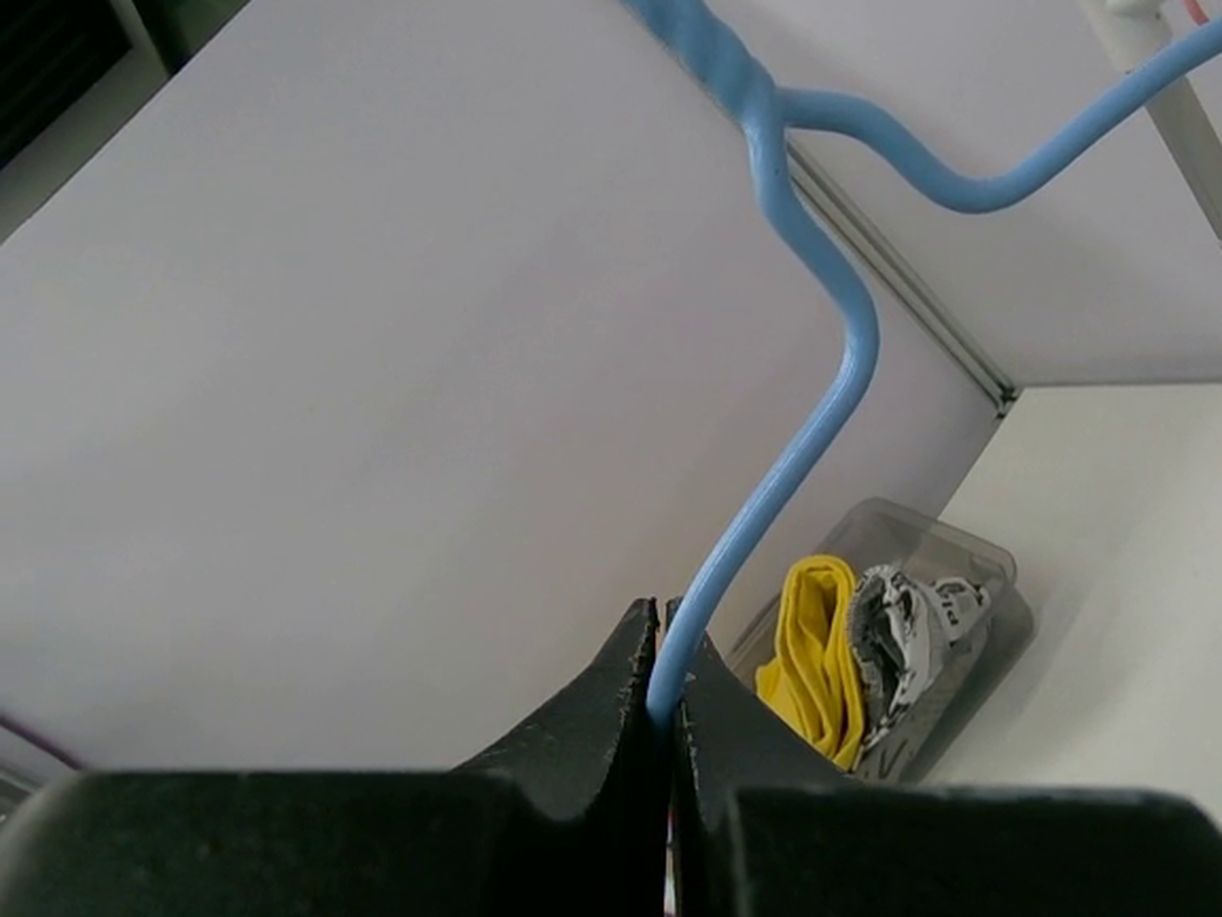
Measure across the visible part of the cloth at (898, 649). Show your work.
Physical size ≈ 9.9 cm
Opposite edges: (849, 610), (935, 679)
Size in pixels = √((935 − 849)² + (679 − 610)²) = 110 px
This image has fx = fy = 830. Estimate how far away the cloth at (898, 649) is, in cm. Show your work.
Distance = focal length × physical size ÷ size in pixels = 830 × 9.9 ÷ 110 = 74.7 cm
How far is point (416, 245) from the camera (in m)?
0.857
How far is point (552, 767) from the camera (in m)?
0.075
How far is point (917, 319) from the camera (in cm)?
109.0
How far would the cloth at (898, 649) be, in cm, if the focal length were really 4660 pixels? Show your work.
Distance = focal length × physical size ÷ size in pixels = 4660 × 9.9 ÷ 110 = 419.4 cm
